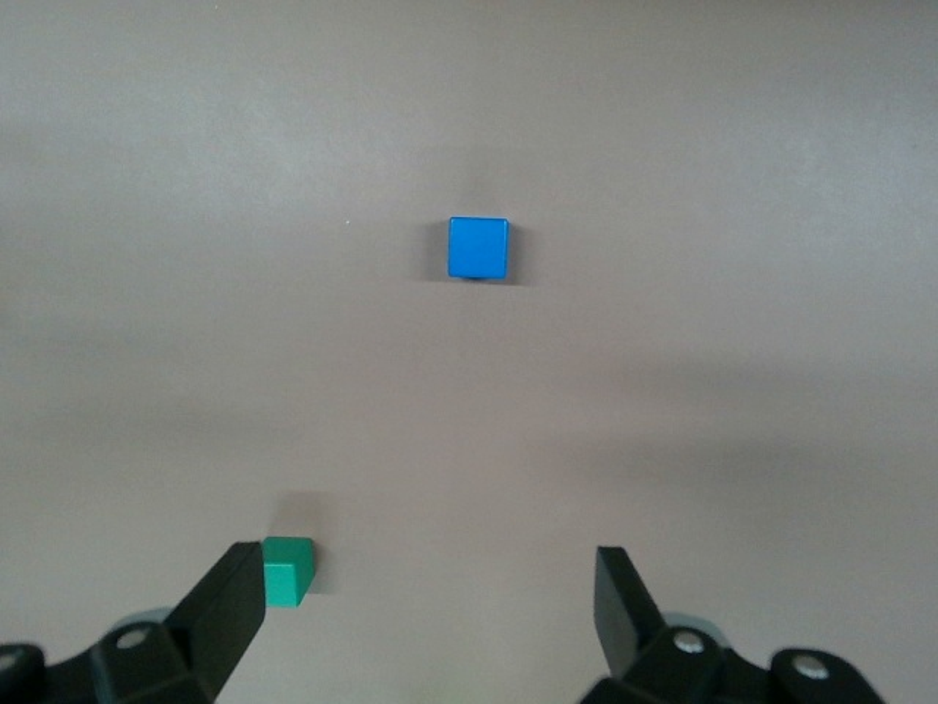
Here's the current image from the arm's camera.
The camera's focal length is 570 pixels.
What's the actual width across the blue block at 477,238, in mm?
Somewhere near 49 mm.
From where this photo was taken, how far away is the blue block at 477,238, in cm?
I'd say 47.3 cm.
